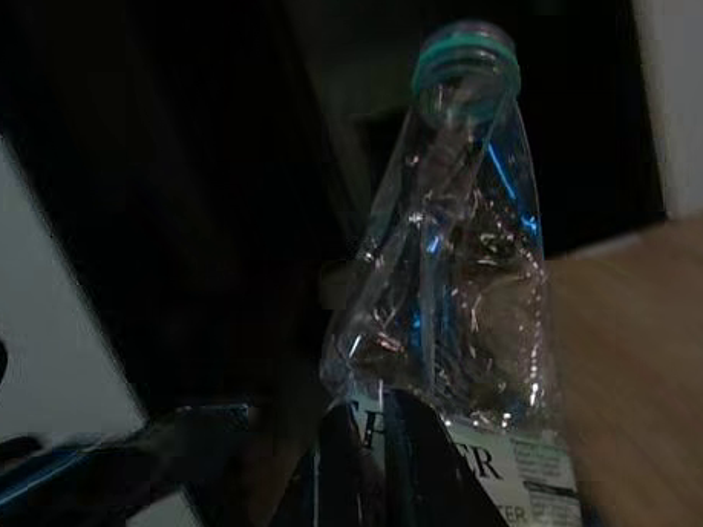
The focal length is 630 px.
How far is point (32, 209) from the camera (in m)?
0.861
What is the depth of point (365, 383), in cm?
11.6
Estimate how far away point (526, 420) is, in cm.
12.1
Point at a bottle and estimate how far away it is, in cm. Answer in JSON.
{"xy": [441, 319], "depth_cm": 12.4}
